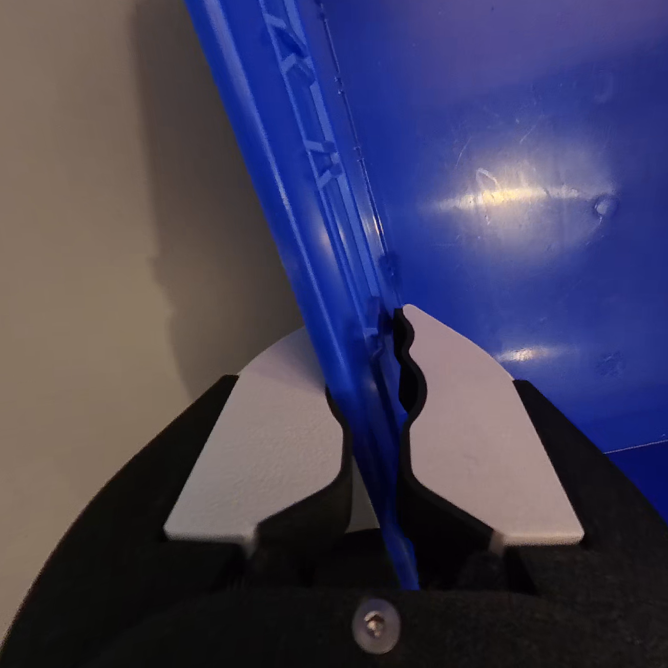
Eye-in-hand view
What's the range from the camera to the spot at x=260, y=215?
It's 177 millimeters away.
How far away from the viewer does the spot at x=440, y=42 sit?
It's roughly 143 millimeters from the lens.
What's the length of the vector from the spot at x=260, y=215 to the spot at x=515, y=250?
Somewhere around 108 millimeters.
Tell me which of the spot at x=329, y=117 and the spot at x=13, y=114 is more distant from the lens.
I think the spot at x=13, y=114.
Give the 3D distance separating the spot at x=483, y=243 and the spot at x=329, y=117.
roughly 79 millimeters
What's nearer the camera in this picture, the spot at x=180, y=443 or the spot at x=515, y=250?
Looks like the spot at x=180, y=443.
Let me know the depth of the spot at x=483, y=243.
I'd say 168 millimeters.
